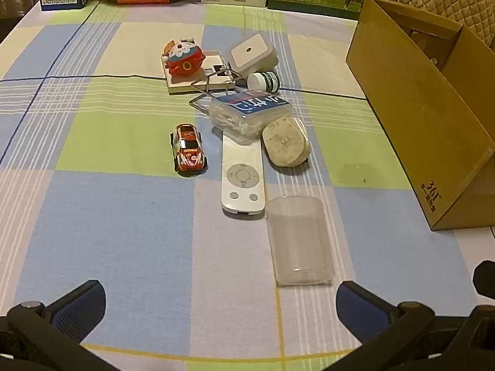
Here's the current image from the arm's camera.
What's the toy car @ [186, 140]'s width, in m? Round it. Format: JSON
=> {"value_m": 0.03}
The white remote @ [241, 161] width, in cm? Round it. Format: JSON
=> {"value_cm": 4}
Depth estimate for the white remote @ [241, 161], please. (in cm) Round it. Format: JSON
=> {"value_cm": 35}
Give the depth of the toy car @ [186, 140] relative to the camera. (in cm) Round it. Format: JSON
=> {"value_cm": 35}
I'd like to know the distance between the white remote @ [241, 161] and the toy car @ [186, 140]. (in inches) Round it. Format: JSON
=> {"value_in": 2}
